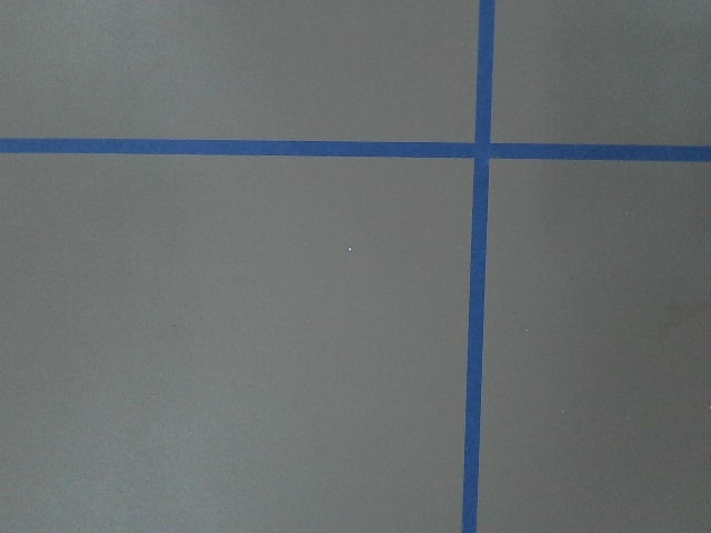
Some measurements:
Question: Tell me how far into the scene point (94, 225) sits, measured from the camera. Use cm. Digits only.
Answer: 36.0

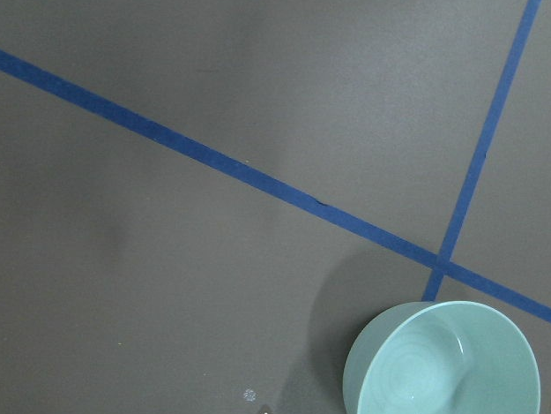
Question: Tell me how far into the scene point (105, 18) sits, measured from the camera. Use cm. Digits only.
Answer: 22.7

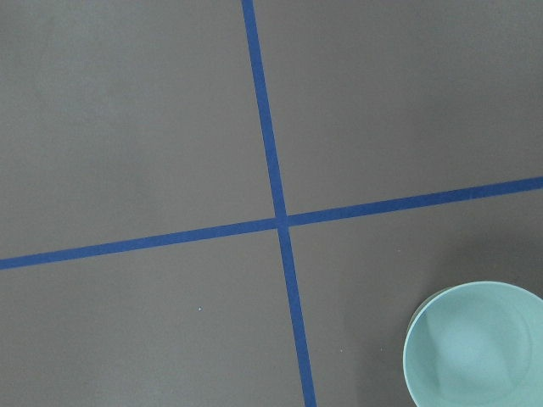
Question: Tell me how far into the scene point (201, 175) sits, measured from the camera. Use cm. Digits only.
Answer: 36.0

